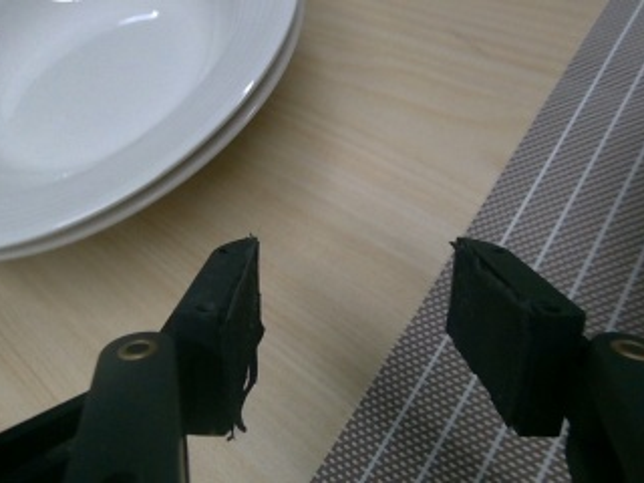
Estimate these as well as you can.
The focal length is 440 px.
> From this vantage point, how far off is the spot at pixel (314, 47)? (Unit: inches) Use a full sentence.
The camera sees the spot at pixel (314, 47) at a depth of 8.4 inches.
> ok so the spot at pixel (594, 413) and the spot at pixel (312, 97), which one is further away from the camera in this shot
Use a full sentence.
Checking the spot at pixel (594, 413) against the spot at pixel (312, 97), the farther from the camera turns out to be the spot at pixel (312, 97).
> I need to know if the spot at pixel (302, 89) is closer than 5 inches to the camera. Reply YES or NO.
NO
> Depth to the spot at pixel (131, 355), please. (Unit: inches) Use a full sentence.
The camera sees the spot at pixel (131, 355) at a depth of 2.6 inches.
